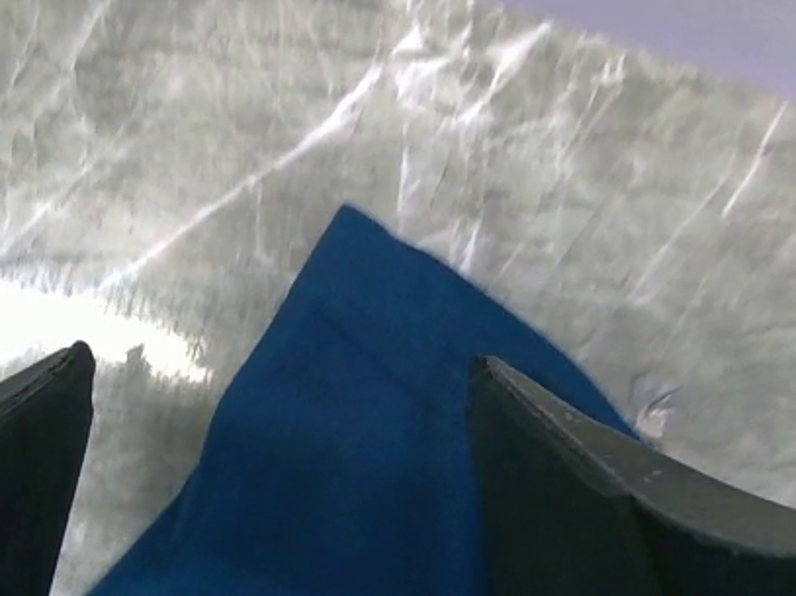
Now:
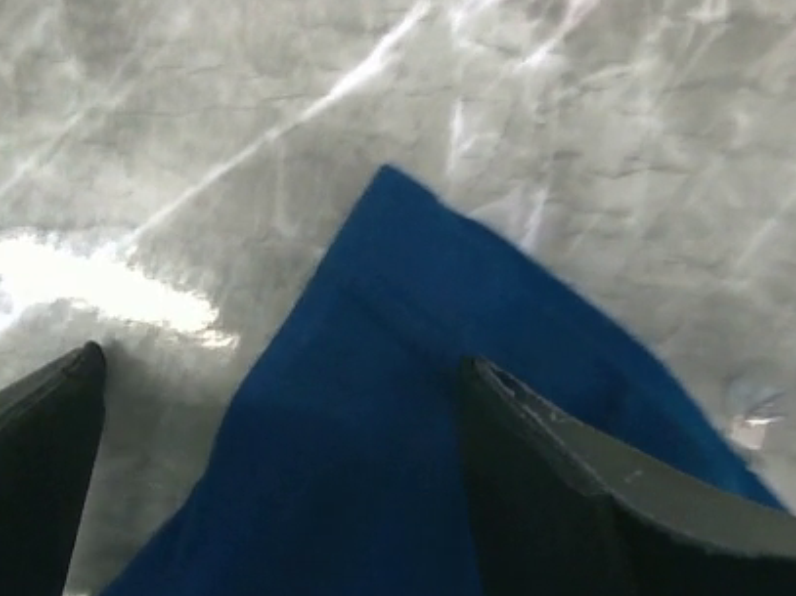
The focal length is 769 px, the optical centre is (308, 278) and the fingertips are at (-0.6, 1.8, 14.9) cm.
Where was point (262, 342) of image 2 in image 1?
[244, 352]
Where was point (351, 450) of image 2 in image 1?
[321, 442]
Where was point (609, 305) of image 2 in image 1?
[533, 318]
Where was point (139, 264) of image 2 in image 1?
[141, 290]
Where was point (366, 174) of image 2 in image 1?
[330, 212]
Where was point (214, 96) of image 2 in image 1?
[202, 149]
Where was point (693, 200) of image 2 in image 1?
[600, 230]
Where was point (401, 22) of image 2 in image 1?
[357, 87]
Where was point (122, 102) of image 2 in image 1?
[125, 154]
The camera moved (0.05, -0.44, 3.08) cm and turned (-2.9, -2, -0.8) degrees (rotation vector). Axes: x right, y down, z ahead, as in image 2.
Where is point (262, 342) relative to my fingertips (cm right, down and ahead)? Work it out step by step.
Same point in image 1: (244, 352)
Lens distortion: small
Without the rotation = (244, 352) rotated by (2.9, 2, 0.8) degrees = (270, 312)
Parallax in y = 312 - 342 = -30 px
Pixels from centre = 312 - 278 = 34 px
Depth = (focal length * move down - pixels from centre * move ahead) / parallax = (769 * (-0.44) - 34 * 3.08) / (-30) = (-338.36 - 104.72) / (-30) = -443.08 / (-30) = 14.8 cm
Right of the camera = (x - centre x) * depth / focal length = (262 - 308) * 14.8 / 769 = -0.9 cm
Down from the camera = (y - centre y) * depth / focal length = (342 - 278) * 14.8 / 769 = 1.2 cm
From the fingertips = (right, down, depth) - fingertips = (-0.9, 1.2, 14.8) - (-0.6, 1.8, 14.9) = (-0.3, -0.6, -0.1) cm
Between the fingers? yes
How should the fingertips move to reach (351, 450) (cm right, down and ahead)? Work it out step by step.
Same point in image 1: (321, 442)
Lens distortion: small
Without the rotation = (321, 442) rotated by (2.9, 2, 0.8) degrees = (346, 402)
Parallax in y = 402 - 450 = -48 px
Pixels from centre = 402 - 278 = 124 px
Depth = (focal length * move down - pixels from centre * move ahead) / parallax = (769 * (-0.44) - 124 * 3.08) / (-48) = (-338.36 - 381.92) / (-48) = -720.28 / (-48) = 15.0 cm
Right of the camera = (x - centre x) * depth / focal length = (351 - 308) * 15.0 / 769 = 0.8 cm
Down from the camera = (y - centre y) * depth / focal length = (450 - 278) * 15.0 / 769 = 3.4 cm
From the fingertips = (right, down, depth) - fingertips = (0.8, 3.4, 15.0) - (-0.6, 1.8, 14.9) = (1.4, 1.6, 0.1) cm
Between the fingers? maybe
